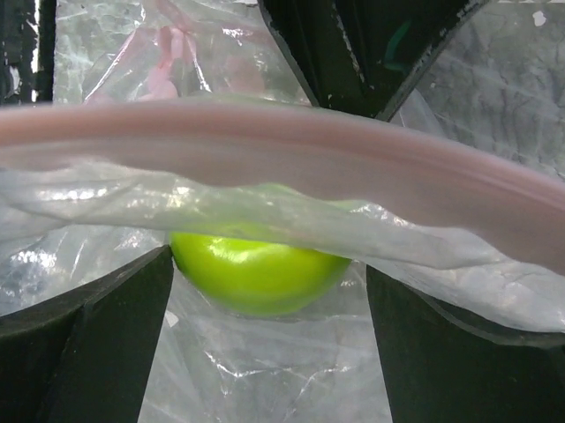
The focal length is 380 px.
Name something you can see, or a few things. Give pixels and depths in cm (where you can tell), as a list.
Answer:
- pink zip strip (297,150)
- green apple (258,273): 14.4 cm

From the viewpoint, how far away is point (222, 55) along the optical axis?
202 mm

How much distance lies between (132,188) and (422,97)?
0.158m

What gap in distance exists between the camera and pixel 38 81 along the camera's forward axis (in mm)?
211

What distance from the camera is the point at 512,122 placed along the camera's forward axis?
7.48 inches

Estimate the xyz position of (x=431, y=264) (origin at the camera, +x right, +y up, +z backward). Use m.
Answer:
(0.076, -0.027, -0.196)

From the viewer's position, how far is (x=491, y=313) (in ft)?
0.635

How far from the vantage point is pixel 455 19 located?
0.103 meters

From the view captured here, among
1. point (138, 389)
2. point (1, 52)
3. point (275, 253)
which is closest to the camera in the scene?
point (138, 389)

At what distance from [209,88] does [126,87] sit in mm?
46

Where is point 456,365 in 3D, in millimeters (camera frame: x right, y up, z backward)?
(33, -29, -71)

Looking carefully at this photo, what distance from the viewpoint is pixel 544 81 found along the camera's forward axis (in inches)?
7.41

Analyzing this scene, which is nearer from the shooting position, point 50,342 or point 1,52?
point 50,342

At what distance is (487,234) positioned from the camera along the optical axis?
0.640ft

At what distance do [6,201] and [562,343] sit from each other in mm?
252

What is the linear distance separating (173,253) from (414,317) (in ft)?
0.323

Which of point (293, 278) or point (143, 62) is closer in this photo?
point (293, 278)

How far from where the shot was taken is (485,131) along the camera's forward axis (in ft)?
0.627
